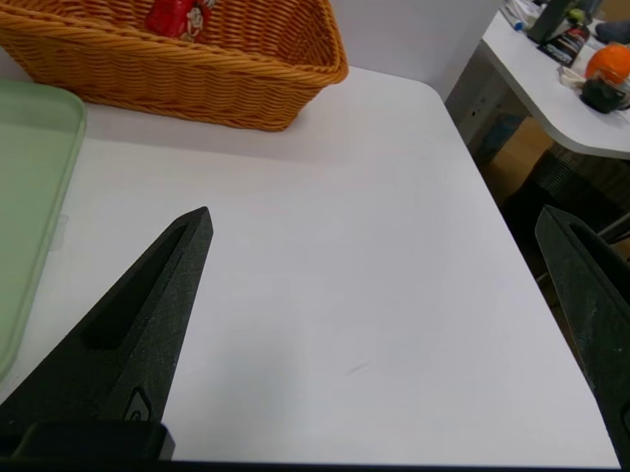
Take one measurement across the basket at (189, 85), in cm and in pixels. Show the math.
Actual size ≈ 26.6 cm
Opposite edges: (20, 65), (348, 65)
Size in pixels = 348 - 20 = 328 px
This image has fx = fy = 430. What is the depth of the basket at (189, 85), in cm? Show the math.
Distance from the camera = focal length · actual size / size in pixels = 430 · 26.6 / 328 = 34.9 cm
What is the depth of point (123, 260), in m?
0.289
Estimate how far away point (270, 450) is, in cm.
24.3
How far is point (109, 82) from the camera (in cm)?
35.3
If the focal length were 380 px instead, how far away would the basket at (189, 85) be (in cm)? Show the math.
Distance from the camera = focal length · actual size / size in pixels = 380 · 26.6 / 328 = 30.8 cm
